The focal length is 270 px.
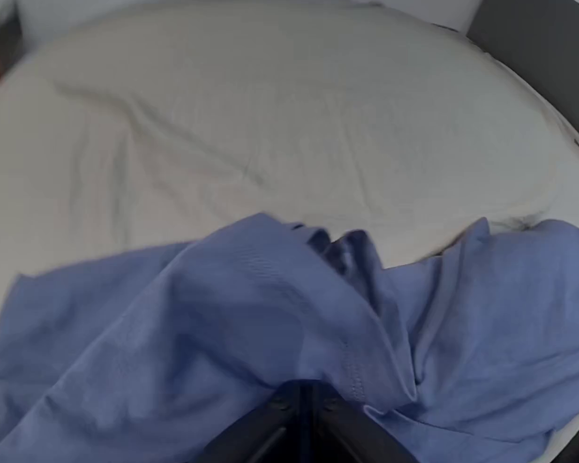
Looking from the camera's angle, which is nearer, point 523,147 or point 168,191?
point 168,191

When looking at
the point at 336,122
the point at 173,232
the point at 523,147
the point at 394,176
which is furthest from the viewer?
the point at 523,147

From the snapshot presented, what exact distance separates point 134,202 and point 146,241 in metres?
0.03

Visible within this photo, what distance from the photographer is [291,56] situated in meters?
0.31

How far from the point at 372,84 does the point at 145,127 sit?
24.6 cm

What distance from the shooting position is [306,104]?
23.2 cm

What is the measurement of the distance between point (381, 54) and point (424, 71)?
0.07 m

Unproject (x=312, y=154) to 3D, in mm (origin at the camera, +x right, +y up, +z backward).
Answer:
(16, 57, -191)

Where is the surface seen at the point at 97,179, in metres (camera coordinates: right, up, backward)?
(-0.146, 0.045, -0.171)

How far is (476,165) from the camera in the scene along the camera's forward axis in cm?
21.4

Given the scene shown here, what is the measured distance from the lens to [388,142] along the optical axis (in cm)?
21.0

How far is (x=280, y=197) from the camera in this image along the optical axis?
16.8cm

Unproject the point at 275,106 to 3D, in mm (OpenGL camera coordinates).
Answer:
(-14, 114, -226)

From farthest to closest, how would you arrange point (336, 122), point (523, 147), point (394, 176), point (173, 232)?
point (523, 147), point (336, 122), point (394, 176), point (173, 232)

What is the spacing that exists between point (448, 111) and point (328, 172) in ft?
0.72

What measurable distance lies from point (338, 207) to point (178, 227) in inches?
3.89

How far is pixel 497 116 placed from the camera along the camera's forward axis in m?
0.31

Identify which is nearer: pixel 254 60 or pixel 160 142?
pixel 160 142

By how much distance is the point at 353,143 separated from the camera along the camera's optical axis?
203 millimetres

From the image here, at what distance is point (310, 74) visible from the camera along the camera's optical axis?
0.27 meters

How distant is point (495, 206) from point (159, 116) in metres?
0.30

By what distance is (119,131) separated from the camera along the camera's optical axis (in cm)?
20.4
